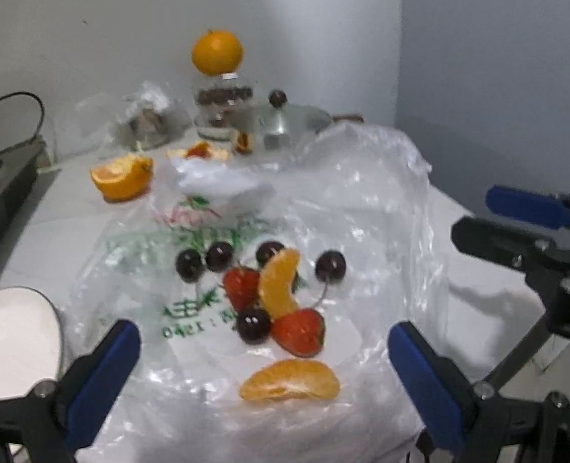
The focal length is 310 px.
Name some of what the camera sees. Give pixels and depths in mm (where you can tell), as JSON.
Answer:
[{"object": "clear plastic bag", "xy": [354, 225]}, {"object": "jar", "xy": [223, 105], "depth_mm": 543}]

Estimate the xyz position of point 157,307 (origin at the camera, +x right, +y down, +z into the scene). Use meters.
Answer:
(-0.109, 0.066, 0.245)

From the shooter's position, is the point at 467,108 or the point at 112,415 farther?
the point at 467,108

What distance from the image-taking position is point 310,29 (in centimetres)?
65.0

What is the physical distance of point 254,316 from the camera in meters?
0.22

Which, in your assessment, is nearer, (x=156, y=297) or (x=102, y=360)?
(x=102, y=360)

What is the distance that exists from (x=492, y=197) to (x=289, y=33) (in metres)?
0.67

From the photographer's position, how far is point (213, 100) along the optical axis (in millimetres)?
537

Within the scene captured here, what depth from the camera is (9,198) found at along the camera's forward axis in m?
0.33

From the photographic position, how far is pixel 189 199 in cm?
27.1

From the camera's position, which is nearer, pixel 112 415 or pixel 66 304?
pixel 112 415

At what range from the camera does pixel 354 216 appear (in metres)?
0.30

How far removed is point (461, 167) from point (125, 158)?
23.54 inches

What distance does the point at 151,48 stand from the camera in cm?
53.1

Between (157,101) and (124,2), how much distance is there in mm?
265

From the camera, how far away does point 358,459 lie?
0.14m

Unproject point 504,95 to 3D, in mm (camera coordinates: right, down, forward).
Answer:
(373, -227, 385)

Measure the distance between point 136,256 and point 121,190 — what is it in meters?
0.15
